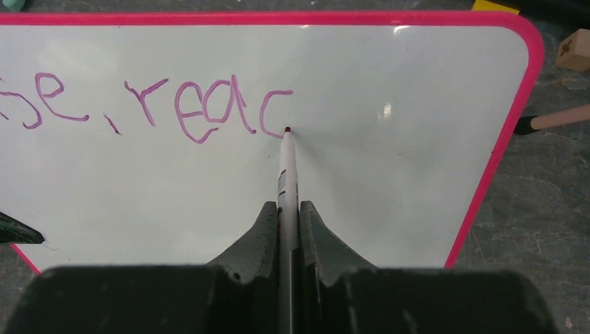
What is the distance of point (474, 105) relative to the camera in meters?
0.164

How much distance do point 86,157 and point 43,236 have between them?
0.137 meters

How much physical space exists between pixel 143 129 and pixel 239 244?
5.76 inches

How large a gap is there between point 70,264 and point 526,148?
0.510m

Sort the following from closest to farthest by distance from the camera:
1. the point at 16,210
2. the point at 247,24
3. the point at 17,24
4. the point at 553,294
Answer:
the point at 247,24
the point at 17,24
the point at 16,210
the point at 553,294

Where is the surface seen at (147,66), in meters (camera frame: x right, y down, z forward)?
(-0.083, -0.057, 0.179)

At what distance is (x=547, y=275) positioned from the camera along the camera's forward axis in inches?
13.29

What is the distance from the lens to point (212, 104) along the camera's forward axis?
0.187 metres

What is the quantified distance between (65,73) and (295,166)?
0.151m

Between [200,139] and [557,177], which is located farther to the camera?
[557,177]

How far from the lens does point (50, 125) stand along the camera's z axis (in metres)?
0.217

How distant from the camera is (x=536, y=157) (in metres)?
0.356

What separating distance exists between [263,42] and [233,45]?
0.016m

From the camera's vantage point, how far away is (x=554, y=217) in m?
0.345

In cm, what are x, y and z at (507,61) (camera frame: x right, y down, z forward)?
(10.0, -4.9, 14.9)

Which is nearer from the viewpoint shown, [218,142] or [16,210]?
[218,142]

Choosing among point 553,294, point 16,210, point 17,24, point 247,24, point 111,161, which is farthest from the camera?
point 553,294

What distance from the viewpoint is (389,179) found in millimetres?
201

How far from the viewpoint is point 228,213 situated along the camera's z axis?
9.51 inches

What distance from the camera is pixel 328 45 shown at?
0.516 ft

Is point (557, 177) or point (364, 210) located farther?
point (557, 177)

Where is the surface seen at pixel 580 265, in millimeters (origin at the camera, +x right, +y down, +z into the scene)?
(304, 105, 336)

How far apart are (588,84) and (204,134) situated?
0.429m
